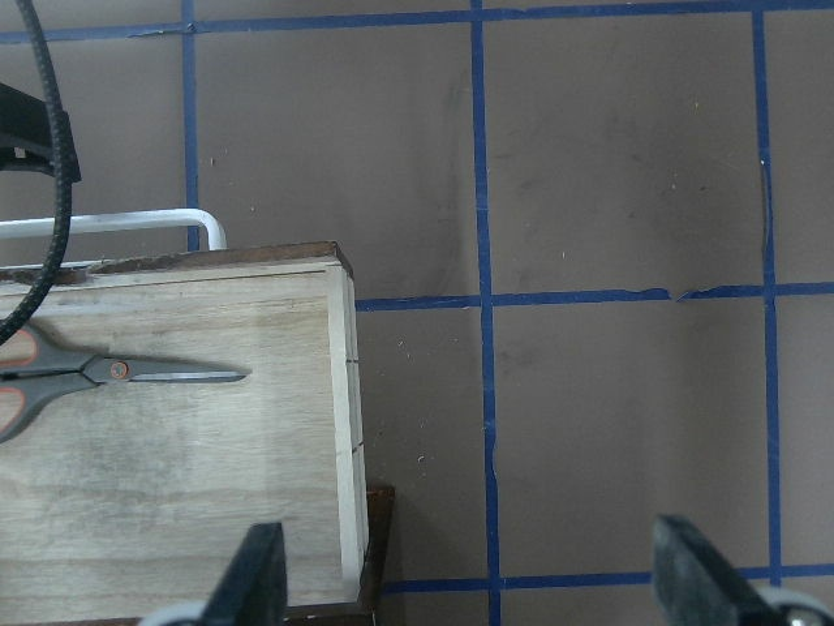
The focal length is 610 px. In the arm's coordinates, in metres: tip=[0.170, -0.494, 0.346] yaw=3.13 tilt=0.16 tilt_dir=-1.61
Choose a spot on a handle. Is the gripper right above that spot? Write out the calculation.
Handle: at (24, 397)
Going straight down, the gripper lands at: (437, 407)
Gap right in the image ≈ -0.268 m
Gap up in the image ≈ 0.023 m
Image right, in the arm's axes = (cos(yaw), sin(yaw)) = (cos(3.13), sin(3.13)) = (-1.000, 0.012)
Image up, in the arm's axes = (-sin(yaw), cos(yaw)) = (-0.012, -1.000)
Move = gap right · image right + gap up · image up = -0.268 · (-1.000, 0.012) + 0.023 · (-0.012, -1.000) = (0.268, -0.026) m
New position = tip + move = (0.170, -0.494) + (0.268, -0.026) = (0.438, -0.520) m
Length of the move = √(0.268² + (-0.026)²) = 0.269 m
Lined up (within 0.02 m)? 0.269 ≥ 0.02, so no
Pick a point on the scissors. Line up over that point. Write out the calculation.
Scissors: at (39, 372)
Going straight down, the gripper lands at: (437, 407)
Gap right in the image ≈ -0.257 m
Gap up in the image ≈ 0.038 m
Image right, in the arm's axes = (cos(yaw), sin(yaw)) = (cos(3.13), sin(3.13)) = (-1.000, 0.012)
Image up, in the arm's axes = (-sin(yaw), cos(yaw)) = (-0.012, -1.000)
Move = gap right · image right + gap up · image up = -0.257 · (-1.000, 0.012) + 0.038 · (-0.012, -1.000) = (0.257, -0.041) m
New position = tip + move = (0.170, -0.494) + (0.257, -0.041) = (0.427, -0.535) m
Length of the move = √(0.257² + (-0.041)²) = 0.260 m
Lined up before the move (within 0.02 m)? 0.260 ≥ 0.02, so no
